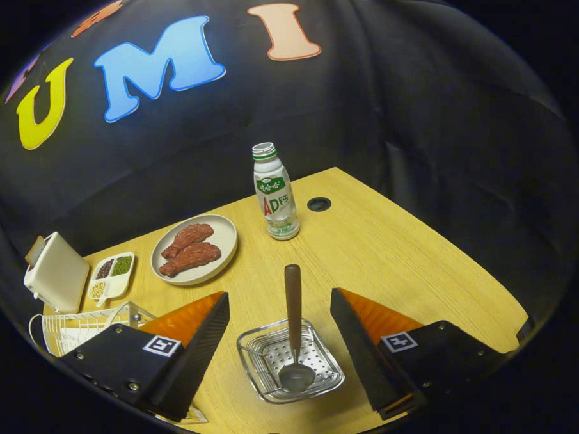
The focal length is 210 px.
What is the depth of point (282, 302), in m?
0.277
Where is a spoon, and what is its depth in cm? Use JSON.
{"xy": [293, 331], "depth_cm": 14.4}
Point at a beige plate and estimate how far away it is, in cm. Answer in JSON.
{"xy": [222, 239], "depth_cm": 40.6}
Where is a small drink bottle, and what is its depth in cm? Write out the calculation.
Position in the image: (275, 192)
Edges: (256, 195), (291, 187)
Size in pixels = sqrt((291 - 256)^2 + (195 - 187)^2) = 36 px
Real size ≈ 5.6 cm
Distance from the camera = focal length * real size / size in pixels = 210 * 5.6 / 36 = 32.7 cm
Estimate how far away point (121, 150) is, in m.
0.408
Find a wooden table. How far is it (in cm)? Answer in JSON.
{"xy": [409, 267], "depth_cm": 26.9}
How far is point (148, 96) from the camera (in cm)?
36.5
